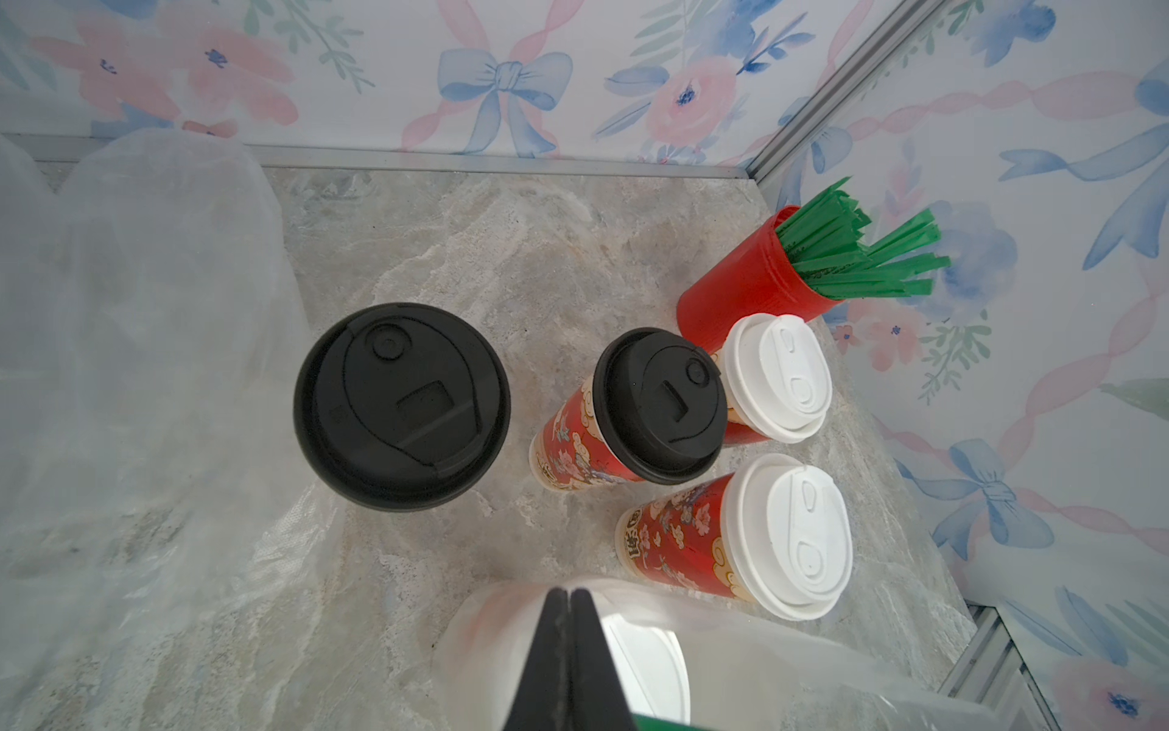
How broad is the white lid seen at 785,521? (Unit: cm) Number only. 7.4
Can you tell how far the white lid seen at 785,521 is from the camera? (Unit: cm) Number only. 22.9
